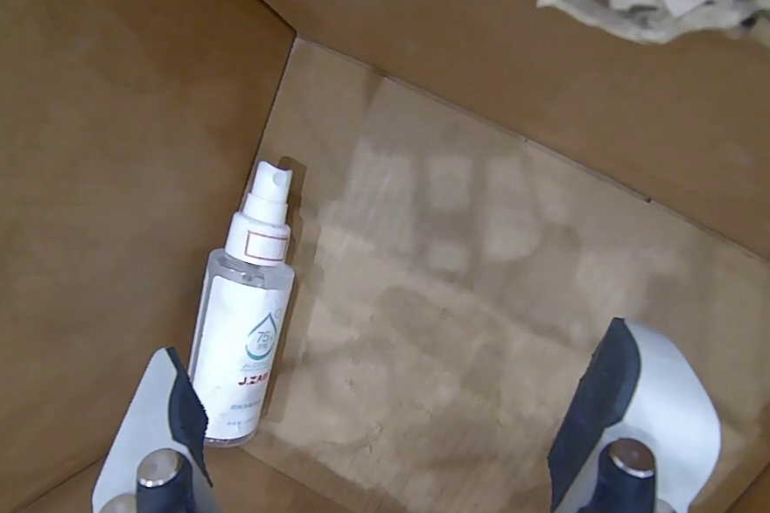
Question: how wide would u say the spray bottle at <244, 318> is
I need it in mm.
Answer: 40

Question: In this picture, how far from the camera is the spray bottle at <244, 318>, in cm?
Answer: 19.3

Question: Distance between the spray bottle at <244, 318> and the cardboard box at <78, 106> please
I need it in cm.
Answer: 10.3

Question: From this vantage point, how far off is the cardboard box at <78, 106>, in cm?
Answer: 11.3

